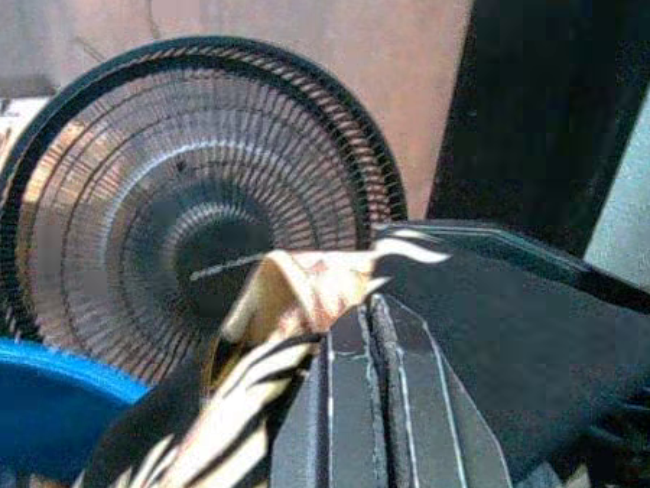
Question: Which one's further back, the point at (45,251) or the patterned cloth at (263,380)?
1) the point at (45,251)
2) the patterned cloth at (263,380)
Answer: 1) the point at (45,251)

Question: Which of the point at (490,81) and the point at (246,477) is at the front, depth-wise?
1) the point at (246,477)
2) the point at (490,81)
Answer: 1) the point at (246,477)

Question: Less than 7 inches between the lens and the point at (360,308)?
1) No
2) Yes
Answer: 2) Yes

